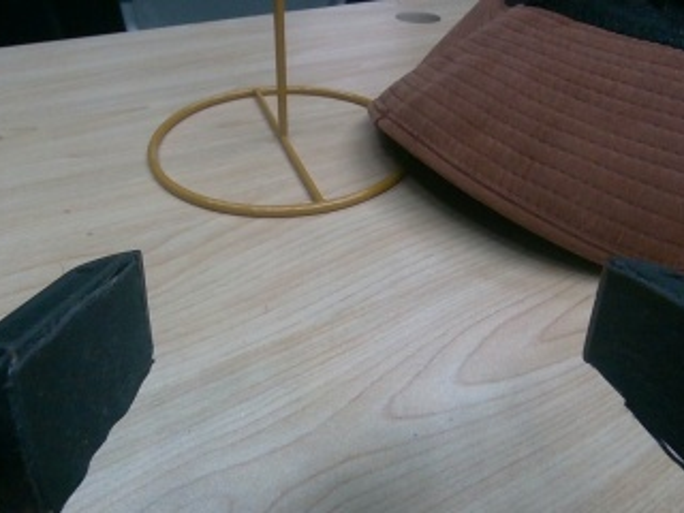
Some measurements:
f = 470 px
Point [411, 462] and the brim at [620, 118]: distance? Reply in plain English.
distance from point [411, 462] to the brim at [620, 118] is roughly 16.9 cm
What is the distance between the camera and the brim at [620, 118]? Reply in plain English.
The z-distance from the camera to the brim at [620, 118] is 20.3 cm.
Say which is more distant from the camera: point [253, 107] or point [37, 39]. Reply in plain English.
Between point [253, 107] and point [37, 39], the one lying at greater depth is point [37, 39].
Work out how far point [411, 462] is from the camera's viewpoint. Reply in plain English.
Point [411, 462] appears at a camera distance of 13.8 cm.
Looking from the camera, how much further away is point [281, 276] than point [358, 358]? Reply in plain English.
The difference in camera distance, point [281, 276] minus point [358, 358], is 3.1 cm.
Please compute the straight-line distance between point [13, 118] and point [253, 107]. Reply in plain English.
Between point [13, 118] and point [253, 107], the distance is 16.4 cm.
